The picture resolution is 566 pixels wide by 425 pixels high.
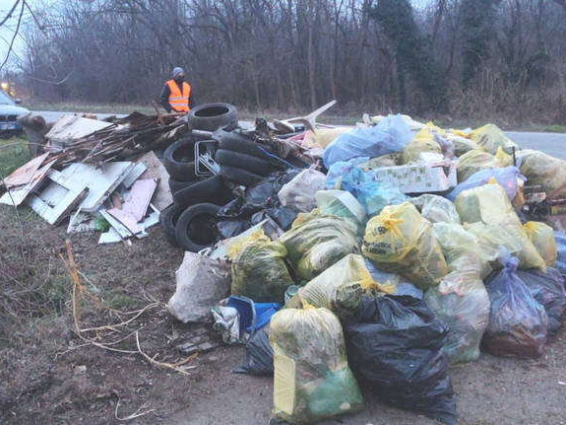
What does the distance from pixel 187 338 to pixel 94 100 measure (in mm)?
27800

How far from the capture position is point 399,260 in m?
3.19

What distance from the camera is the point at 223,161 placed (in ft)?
18.2

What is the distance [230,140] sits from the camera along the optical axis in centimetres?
559

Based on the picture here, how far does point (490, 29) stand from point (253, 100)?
929 cm

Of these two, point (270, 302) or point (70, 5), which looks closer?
point (270, 302)

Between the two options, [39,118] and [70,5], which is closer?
[70,5]

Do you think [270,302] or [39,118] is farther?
[39,118]

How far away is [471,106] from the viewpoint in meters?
15.9

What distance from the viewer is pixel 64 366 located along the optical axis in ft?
11.0

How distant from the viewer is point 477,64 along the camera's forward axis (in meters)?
17.8

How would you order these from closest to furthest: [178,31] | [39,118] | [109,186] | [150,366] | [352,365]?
1. [352,365]
2. [150,366]
3. [109,186]
4. [39,118]
5. [178,31]

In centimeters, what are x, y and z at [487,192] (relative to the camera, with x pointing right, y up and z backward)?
(163, 16, -414)

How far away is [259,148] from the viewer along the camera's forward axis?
5.69 metres

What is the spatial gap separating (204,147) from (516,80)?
1409cm

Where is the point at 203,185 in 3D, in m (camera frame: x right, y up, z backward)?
(-0.87, 0.29, -5.68)

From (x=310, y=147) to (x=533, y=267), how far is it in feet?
10.8

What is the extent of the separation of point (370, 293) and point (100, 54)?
2793cm

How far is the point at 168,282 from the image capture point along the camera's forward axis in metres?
4.81

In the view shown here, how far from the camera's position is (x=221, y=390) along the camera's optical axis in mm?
3070

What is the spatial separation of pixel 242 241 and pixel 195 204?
1712mm

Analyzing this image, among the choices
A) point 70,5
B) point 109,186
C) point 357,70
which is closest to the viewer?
point 70,5

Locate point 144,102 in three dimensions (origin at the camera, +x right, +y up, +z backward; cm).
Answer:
(-713, 566, -2656)
